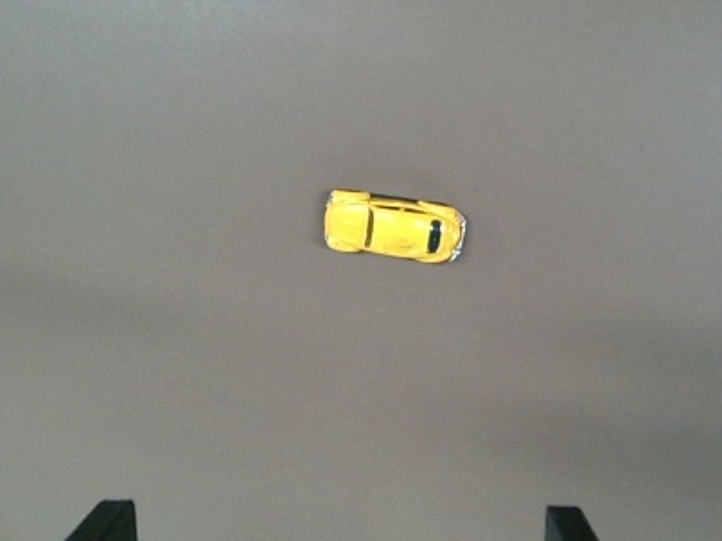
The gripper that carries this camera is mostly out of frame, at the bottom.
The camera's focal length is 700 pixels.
The lateral correction needed for the car is to the right.
In image space, the end effector points at the car after moving up.
The car lies ahead of the gripper tips, along the gripper axis, by 37 cm.
